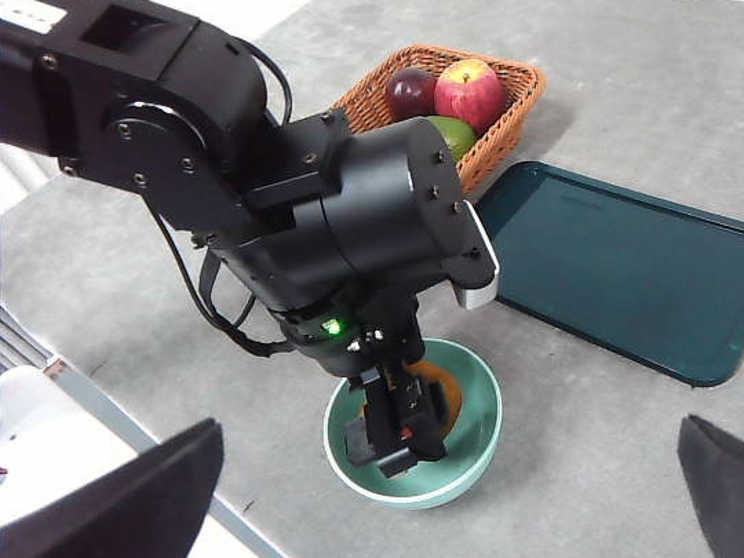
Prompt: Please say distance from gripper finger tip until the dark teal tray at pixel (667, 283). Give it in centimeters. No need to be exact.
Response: Close to 42cm.

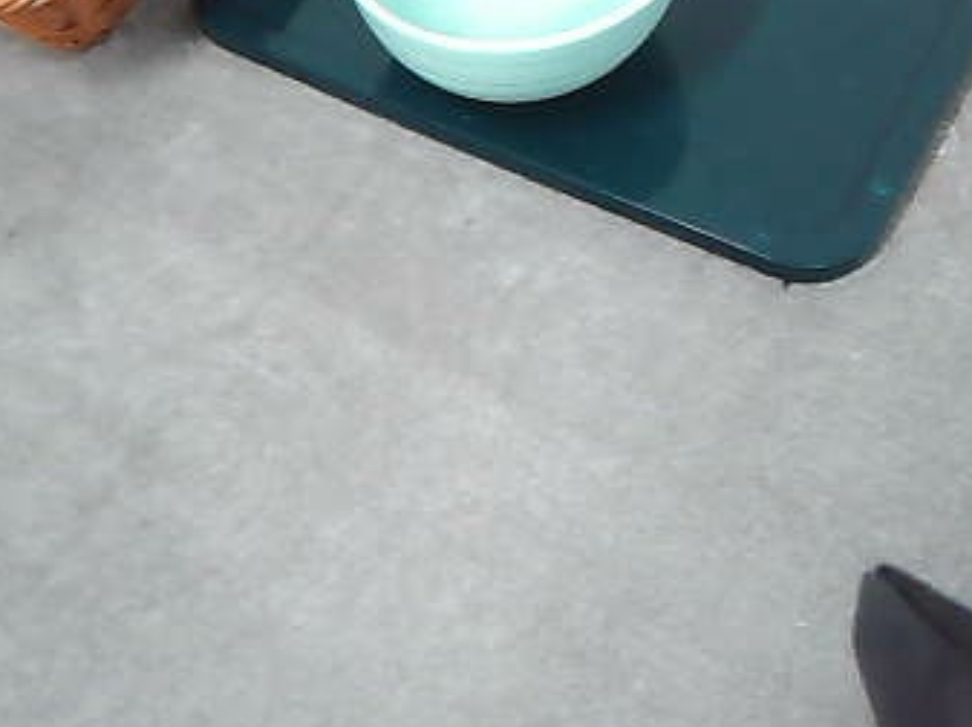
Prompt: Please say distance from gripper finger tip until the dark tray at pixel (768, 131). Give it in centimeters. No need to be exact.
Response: Close to 35cm.

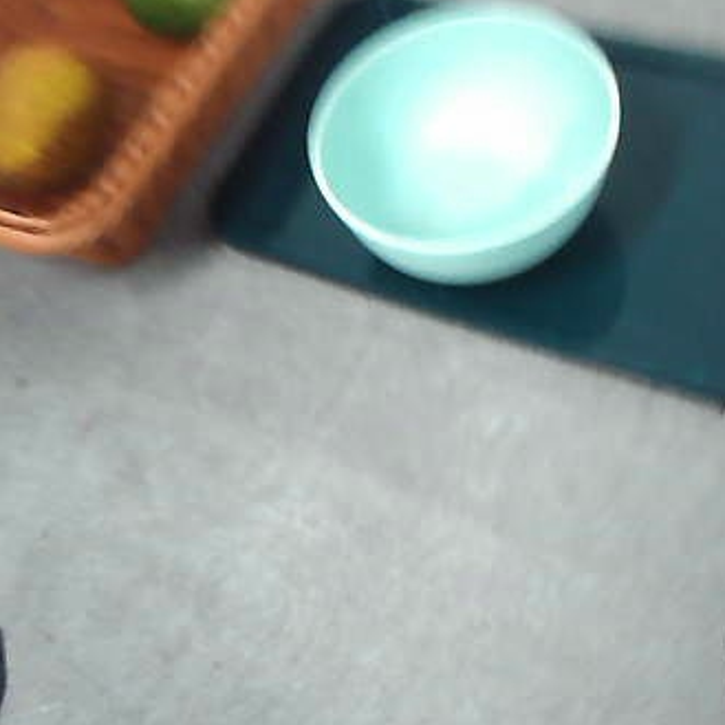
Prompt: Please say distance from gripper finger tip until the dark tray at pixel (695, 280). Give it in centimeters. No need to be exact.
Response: Close to 31cm.

